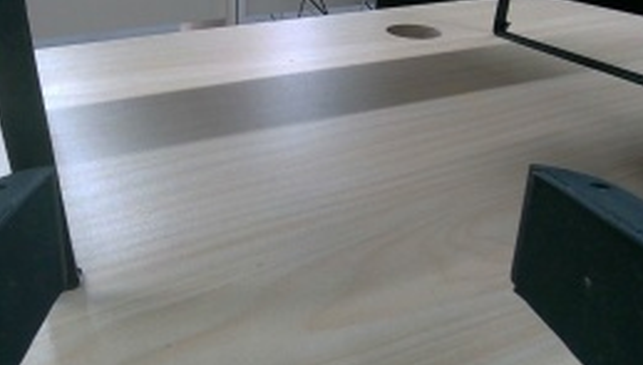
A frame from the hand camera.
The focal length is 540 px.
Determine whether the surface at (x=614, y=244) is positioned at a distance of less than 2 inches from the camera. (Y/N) N
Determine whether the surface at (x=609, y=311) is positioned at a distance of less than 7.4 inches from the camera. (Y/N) Y
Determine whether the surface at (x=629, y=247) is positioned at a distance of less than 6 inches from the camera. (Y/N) Y
